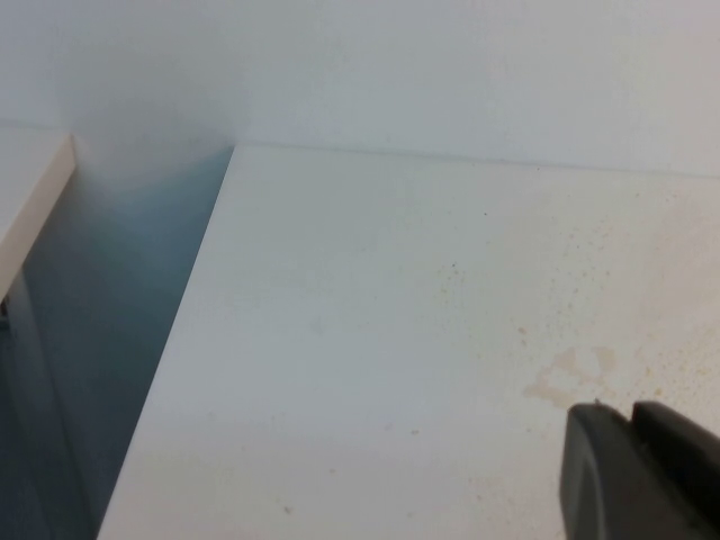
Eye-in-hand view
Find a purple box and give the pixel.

no purple box in view

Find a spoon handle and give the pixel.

not found

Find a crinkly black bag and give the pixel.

not in this picture

How far off is the faint dried stain located at (x=568, y=377) from whoever took this picture? A rough figure will do. Spell it out.

seventeen inches

